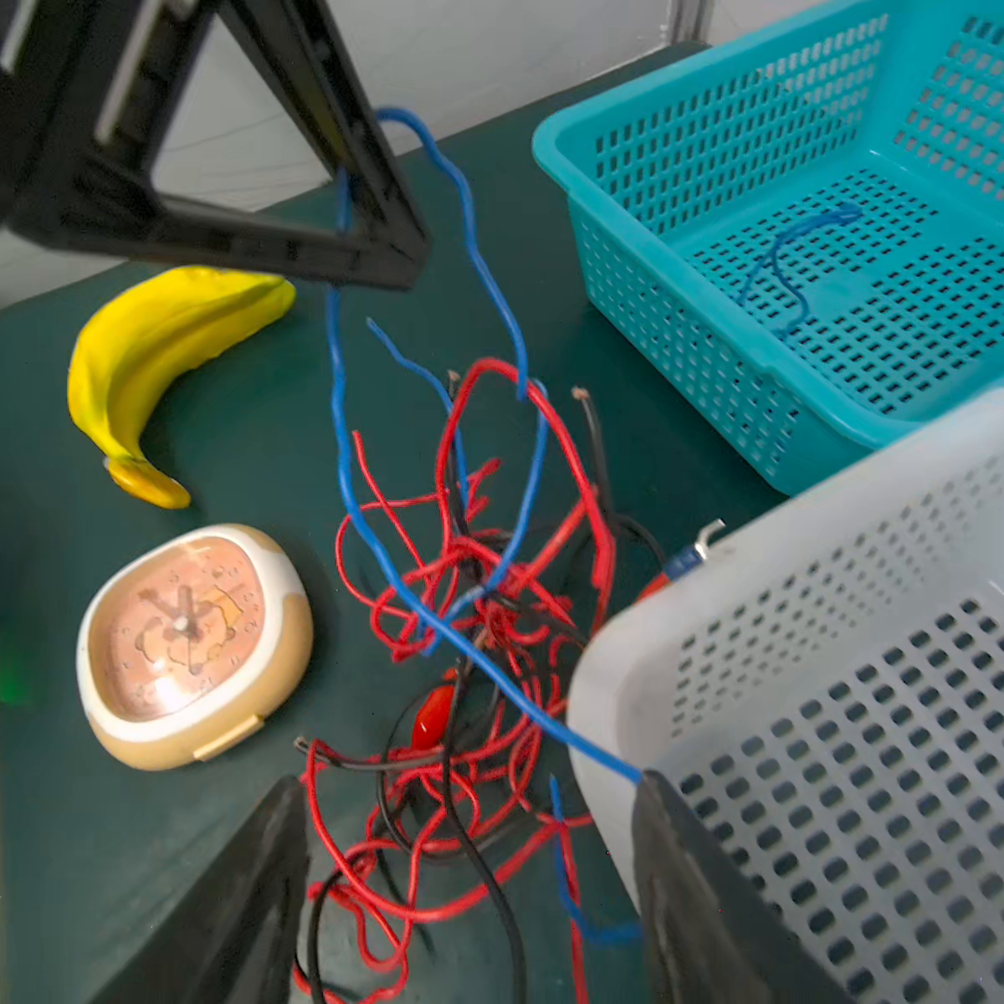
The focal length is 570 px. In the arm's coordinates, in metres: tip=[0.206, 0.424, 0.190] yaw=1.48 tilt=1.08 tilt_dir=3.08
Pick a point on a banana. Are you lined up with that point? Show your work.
Banana: at (159, 348)
Going straight down, the gripper lands at: (489, 861)
Offset right in the picture: about -0.201 m
Offset up in the picture: about 0.260 m
Picture right, in the arm's axes = (cos(yaw), sin(yaw)) = (cos(1.48), sin(1.48)) = (0.091, 0.996)
Picture up, in the arm's axes = (-sin(yaw), cos(yaw)) = (-0.996, 0.091)
Move = offset right * picture right + offset up * picture up = -0.201 * (0.091, 0.996) + 0.260 * (-0.996, 0.091) = (-0.277, -0.177) m
Target = tip + move = (0.206, 0.424) + (-0.277, -0.177) = (-0.071, 0.247) m
Distance to move = sqrt((-0.277)^2 + (-0.177)^2) = 0.329 m
Lined up (within 0.02 m)? 0.329 >= 0.02, so no
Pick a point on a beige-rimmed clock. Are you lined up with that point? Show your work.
Beige-rimmed clock: at (195, 642)
Going straight down, the gripper lands at: (489, 861)
Offset right in the picture: about -0.135 m
Offset up in the picture: about 0.083 m
Picture right, in the arm's axes = (cos(yaw), sin(yaw)) = (cos(1.48), sin(1.48)) = (0.091, 0.996)
Picture up, in the arm's axes = (-sin(yaw), cos(yaw)) = (-0.996, 0.091)
Move = offset right * picture right + offset up * picture up = -0.135 * (0.091, 0.996) + 0.083 * (-0.996, 0.091) = (-0.095, -0.127) m
Target = tip + move = (0.206, 0.424) + (-0.095, -0.127) = (0.111, 0.297) m
Distance to move = sqrt((-0.095)^2 + (-0.127)^2) = 0.159 m
Lined up (within 0.02 m)? 0.159 >= 0.02, so no
